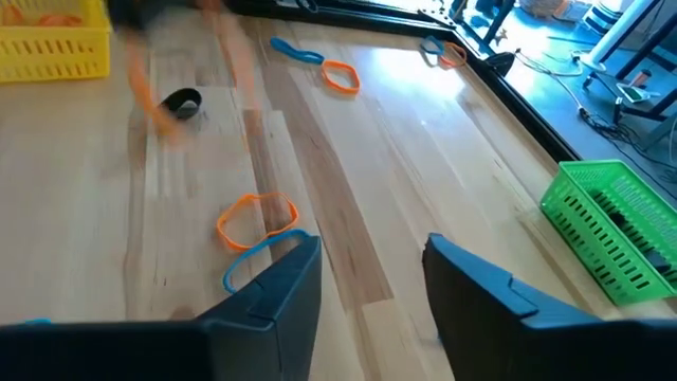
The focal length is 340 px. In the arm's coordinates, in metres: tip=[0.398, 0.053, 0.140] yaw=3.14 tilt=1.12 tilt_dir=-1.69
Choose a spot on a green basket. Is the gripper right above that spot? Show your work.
Green basket: pixel (609, 253)
Spot straight below the gripper: (305, 374)
Gap right in the image: about 0.276 m
Gap up in the image: about 0.113 m
Image right, in the arm's axes = (cos(yaw), sin(yaw)) = (cos(3.14), sin(3.14)) = (-1.000, 0.002)
Image up, in the arm's axes = (-sin(yaw), cos(yaw)) = (-0.002, -1.000)
Move = gap right * image right + gap up * image up = 0.276 * (-1.000, 0.002) + 0.113 * (-0.002, -1.000) = (-0.276, -0.112) m
New position = tip + move = (0.398, 0.053) + (-0.276, -0.112) = (0.122, -0.059) m
Length of the move = sqrt((-0.276)^2 + (-0.112)^2) = 0.298 m
Lined up (within 0.02 m)? 0.298 >= 0.02, so no
